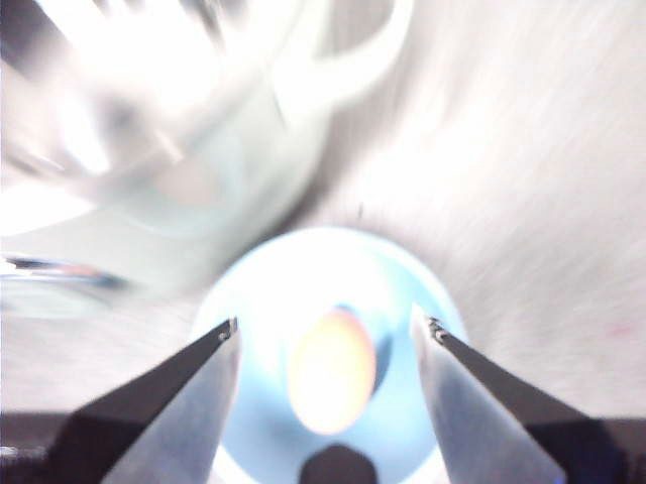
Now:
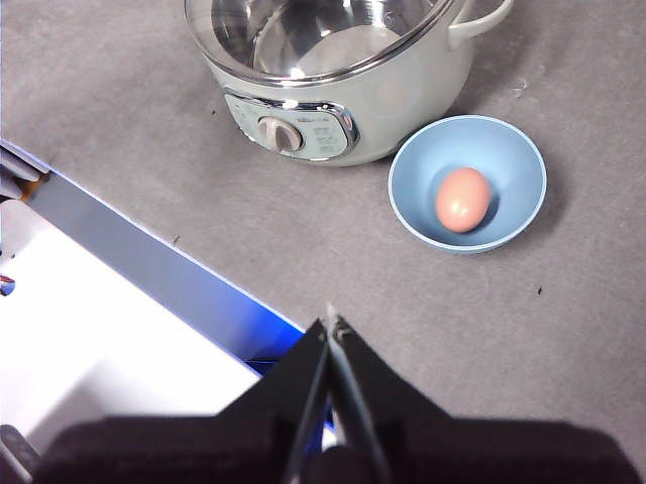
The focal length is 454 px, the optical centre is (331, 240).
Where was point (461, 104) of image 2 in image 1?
[323, 167]
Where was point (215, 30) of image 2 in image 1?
out of view
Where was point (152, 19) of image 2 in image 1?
out of view
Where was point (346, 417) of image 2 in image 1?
on the gripper
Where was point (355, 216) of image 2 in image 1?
hidden
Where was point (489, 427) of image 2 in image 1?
on the gripper
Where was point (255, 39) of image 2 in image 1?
out of view
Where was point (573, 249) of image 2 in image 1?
hidden
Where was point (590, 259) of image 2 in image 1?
hidden
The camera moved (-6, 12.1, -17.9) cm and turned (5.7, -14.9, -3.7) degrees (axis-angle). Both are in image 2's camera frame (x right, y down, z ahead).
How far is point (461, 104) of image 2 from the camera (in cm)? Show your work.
In image 1: (323, 167)
Lens distortion: small
With the camera's turn undone = (323, 167) rotated by (-5.7, 14.9, 3.7) degrees = (446, 215)
Parallax in y = 215 - 104 = 111 px
Pixels from centre = 215 - 240 = -25 px
Depth = (focal length * move down - pixels from centre * move ahead) / parallax = (454 * 12.1 - (-25) * (-17.9)) / 111 = (5493.4 - 447.5) / 111 = 5045.9 / 111 = 45.5 cm
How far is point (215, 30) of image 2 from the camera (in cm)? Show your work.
In image 1: out of view, so can't triangulate
Depth: about 39.3 cm
